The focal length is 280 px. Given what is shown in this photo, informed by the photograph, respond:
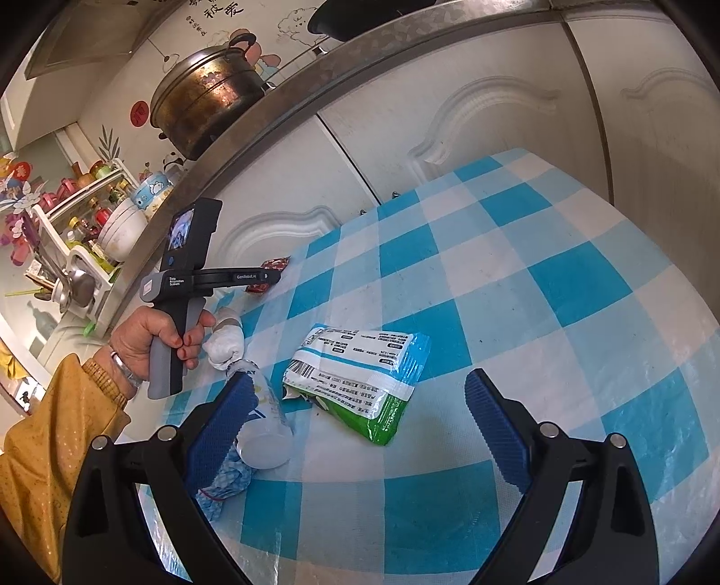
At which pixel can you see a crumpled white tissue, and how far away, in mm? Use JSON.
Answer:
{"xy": [225, 342], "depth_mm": 274}

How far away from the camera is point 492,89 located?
0.26 metres

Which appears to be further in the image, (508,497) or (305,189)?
(305,189)

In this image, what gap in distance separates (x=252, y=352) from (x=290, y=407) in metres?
0.11

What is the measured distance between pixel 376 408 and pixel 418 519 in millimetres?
68

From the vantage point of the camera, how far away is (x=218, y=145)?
0.930ft

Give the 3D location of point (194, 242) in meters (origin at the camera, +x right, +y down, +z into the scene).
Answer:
(-0.174, -0.058, 0.246)

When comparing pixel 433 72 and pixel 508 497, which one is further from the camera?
pixel 433 72

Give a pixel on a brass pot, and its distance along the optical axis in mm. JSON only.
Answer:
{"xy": [207, 99], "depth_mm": 373}

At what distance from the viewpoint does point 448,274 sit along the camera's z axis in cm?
20.4

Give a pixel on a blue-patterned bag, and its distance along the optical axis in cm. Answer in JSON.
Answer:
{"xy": [225, 477], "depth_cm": 14.6}

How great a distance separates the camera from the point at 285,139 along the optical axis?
0.31 metres

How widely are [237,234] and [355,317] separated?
28.3cm

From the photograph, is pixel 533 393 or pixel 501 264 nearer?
pixel 533 393

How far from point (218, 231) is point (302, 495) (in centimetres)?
39.6

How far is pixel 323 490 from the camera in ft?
0.44

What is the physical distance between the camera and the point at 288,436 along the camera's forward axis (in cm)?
16.2

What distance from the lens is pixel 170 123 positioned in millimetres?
390

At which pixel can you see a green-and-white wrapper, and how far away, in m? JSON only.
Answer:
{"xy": [360, 374], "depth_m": 0.166}

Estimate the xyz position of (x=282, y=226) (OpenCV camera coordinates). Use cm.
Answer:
(-12.0, -10.8, 39.8)

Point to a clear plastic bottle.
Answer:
[263,419]

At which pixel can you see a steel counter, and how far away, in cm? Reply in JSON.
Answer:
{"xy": [315, 90], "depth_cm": 25.2}

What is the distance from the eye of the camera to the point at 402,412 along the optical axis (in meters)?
0.15
